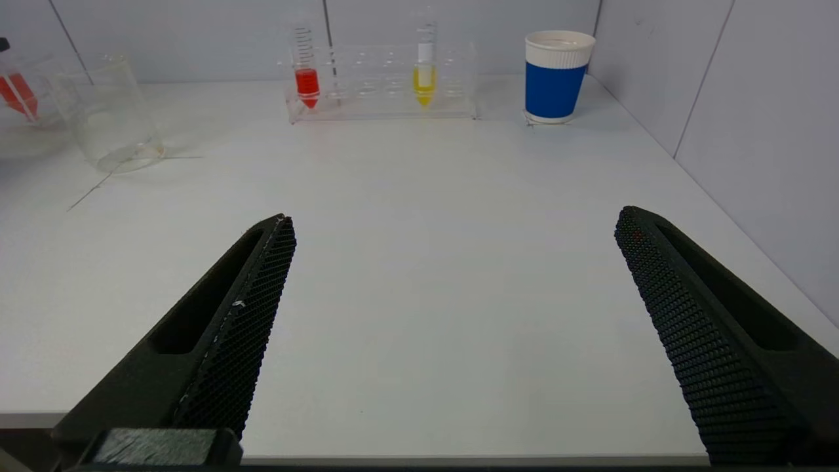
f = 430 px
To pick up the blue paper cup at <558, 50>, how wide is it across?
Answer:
6.3 centimeters
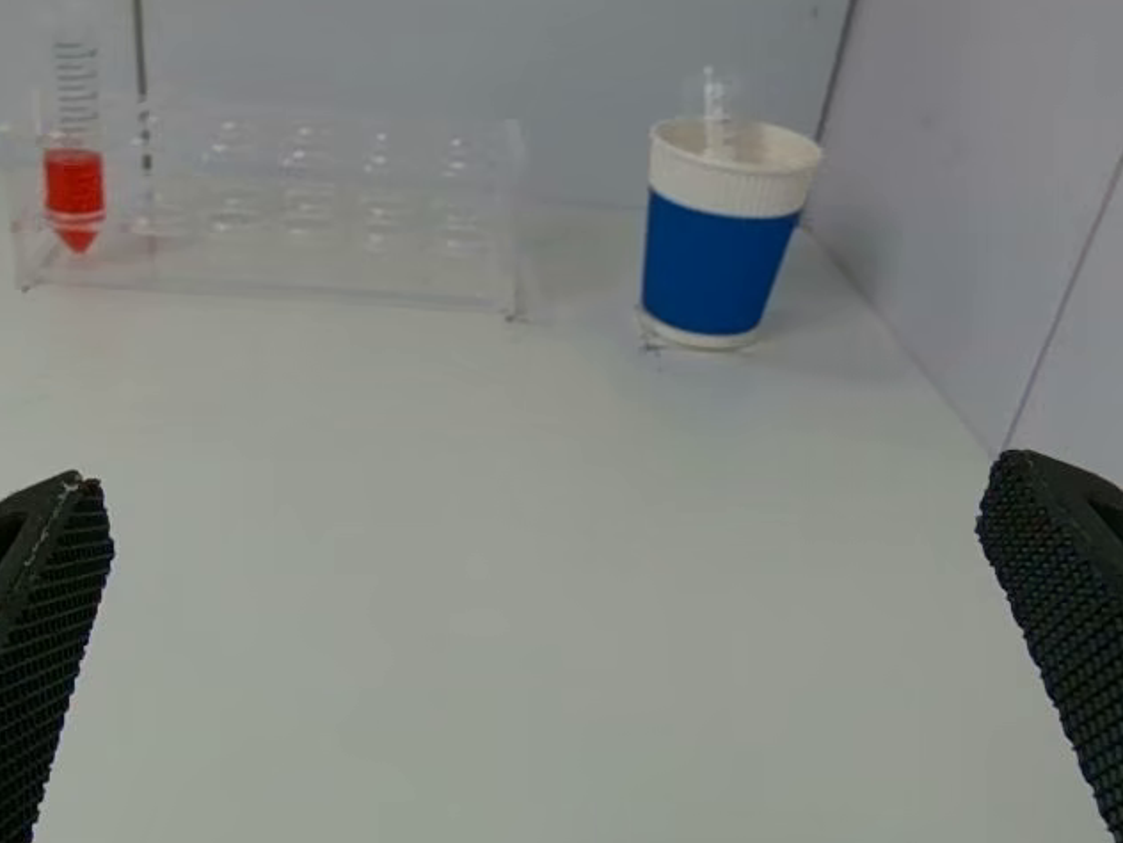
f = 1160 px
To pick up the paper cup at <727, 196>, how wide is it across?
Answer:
6.2 centimeters
